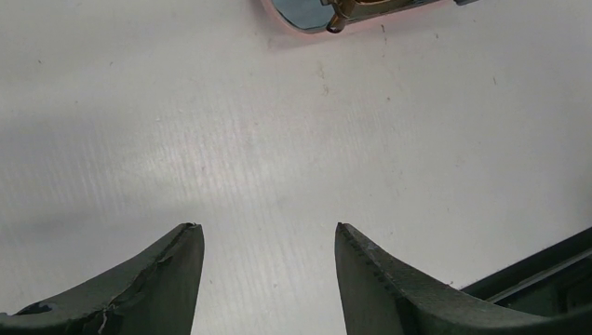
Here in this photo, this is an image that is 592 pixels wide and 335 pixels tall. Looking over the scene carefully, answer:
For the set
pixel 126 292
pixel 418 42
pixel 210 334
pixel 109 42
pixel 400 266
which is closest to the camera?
pixel 126 292

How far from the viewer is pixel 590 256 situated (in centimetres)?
42.2

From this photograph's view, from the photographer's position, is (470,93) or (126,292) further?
(470,93)

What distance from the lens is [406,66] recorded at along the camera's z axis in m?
0.327

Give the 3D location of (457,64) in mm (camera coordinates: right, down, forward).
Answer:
(137, -86, 349)

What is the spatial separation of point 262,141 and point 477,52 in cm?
21.5

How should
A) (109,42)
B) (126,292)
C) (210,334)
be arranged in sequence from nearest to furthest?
(126,292) → (109,42) → (210,334)

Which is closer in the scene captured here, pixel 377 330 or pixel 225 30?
pixel 377 330

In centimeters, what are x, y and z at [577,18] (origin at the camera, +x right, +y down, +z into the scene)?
(27.7, -14.6, 41.1)

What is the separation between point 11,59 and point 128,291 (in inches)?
7.90

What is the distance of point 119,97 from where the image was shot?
0.238 m

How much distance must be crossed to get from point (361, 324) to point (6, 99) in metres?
0.222

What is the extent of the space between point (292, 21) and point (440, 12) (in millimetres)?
148

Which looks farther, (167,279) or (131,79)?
(131,79)

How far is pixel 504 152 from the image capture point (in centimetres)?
37.0

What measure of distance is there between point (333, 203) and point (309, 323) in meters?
0.089

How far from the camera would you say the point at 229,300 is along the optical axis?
265 mm

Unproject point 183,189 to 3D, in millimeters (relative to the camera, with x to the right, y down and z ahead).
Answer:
(-71, 15, 254)

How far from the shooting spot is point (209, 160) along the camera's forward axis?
0.856 ft

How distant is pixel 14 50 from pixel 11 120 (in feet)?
0.127

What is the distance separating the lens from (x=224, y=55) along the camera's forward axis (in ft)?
0.874

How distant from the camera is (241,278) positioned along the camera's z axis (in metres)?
0.269

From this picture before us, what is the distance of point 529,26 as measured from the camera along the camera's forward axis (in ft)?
1.260
